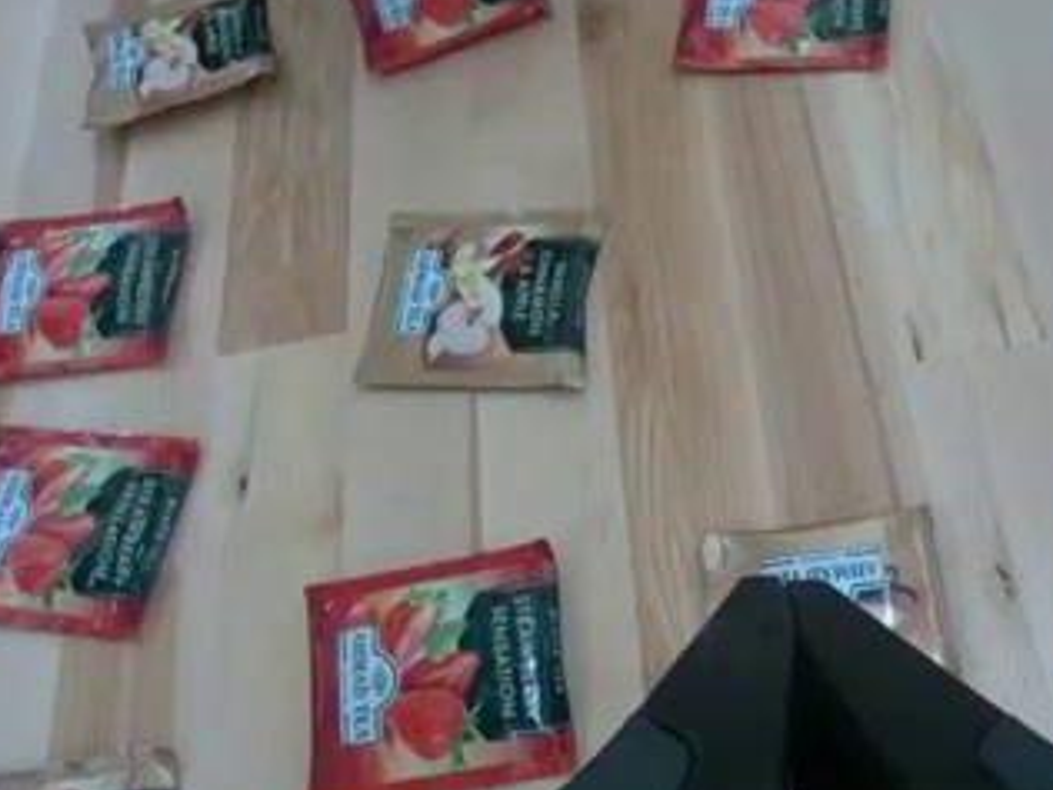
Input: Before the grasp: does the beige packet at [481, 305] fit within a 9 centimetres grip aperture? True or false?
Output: True
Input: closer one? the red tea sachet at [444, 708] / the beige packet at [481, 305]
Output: The red tea sachet
